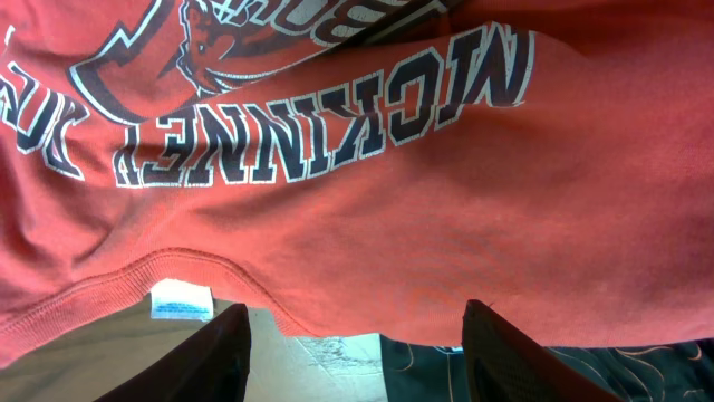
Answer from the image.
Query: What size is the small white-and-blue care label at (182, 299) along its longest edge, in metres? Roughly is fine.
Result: 0.03 m
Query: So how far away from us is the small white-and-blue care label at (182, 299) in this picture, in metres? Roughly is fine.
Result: 0.19 m
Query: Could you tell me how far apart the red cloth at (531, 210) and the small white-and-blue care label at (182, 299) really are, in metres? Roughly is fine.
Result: 0.18 m
